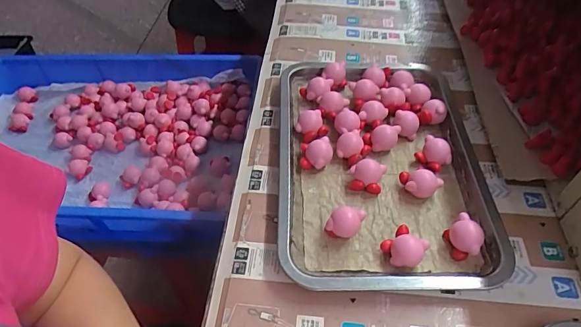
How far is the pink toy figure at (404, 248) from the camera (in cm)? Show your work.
Opposite edges: (384, 239), (418, 264)
Real size ≈ 3.9 cm
Apparent size = √((418 − 384)² + (264 − 239)²) = 42 px
Focal length ≈ 410 px
Depth = focal length × real size / apparent size = 410 × 3.9 / 42 = 38.1 cm
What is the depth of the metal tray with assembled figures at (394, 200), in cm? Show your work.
Opposite edges: (276, 249), (513, 249)
Real size ≈ 26.7 cm
Apparent size = 513 − 276 = 237 px
Depth = focal length × real size / apparent size = 410 × 26.7 / 237 = 46.2 cm
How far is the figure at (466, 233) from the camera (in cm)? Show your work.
Opposite edges: (480, 225), (450, 256)
Real size ≈ 4.1 cm
Apparent size = √((480 − 450)² + (256 − 225)²) = 43 px
Depth = focal length × real size / apparent size = 410 × 4.1 / 43 = 39.1 cm
